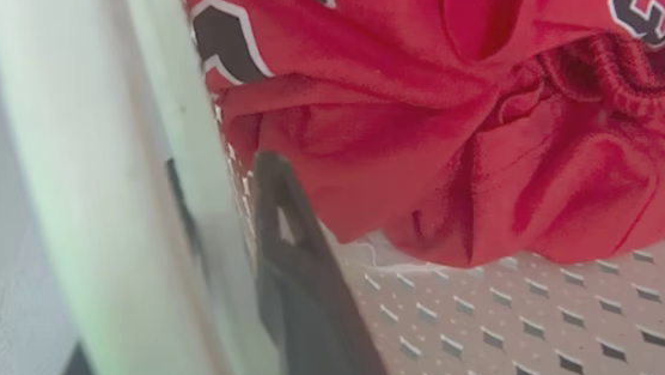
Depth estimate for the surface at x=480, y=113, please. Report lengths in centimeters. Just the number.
20.4
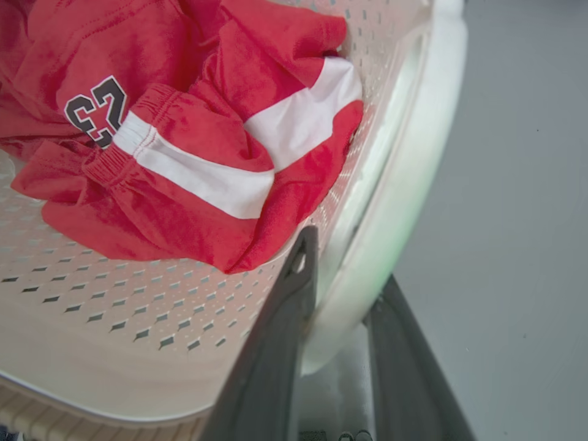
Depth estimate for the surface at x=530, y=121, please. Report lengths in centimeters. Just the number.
37.5
